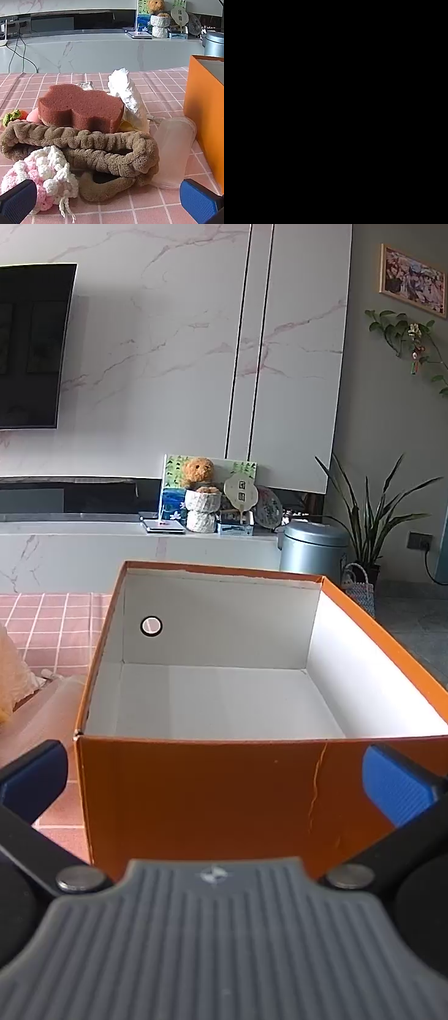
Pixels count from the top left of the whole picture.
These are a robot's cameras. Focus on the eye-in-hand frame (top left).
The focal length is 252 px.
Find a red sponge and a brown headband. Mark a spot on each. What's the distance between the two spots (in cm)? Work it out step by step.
Red sponge: at (81, 109), depth ≈ 34.0 cm
Brown headband: at (86, 147), depth ≈ 31.7 cm
Offset across the image ≈ 5.1 cm
Depth offset = 34.0 - 31.7 = 2.3 cm
Total distance = √(offset across the image² + depth offset²) = √(5.1² + 2.3²) = 5.6 cm
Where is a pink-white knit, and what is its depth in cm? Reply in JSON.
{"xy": [43, 177], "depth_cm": 28.0}
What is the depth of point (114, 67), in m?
1.65
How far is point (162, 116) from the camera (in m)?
0.48
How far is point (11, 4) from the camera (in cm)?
155.7
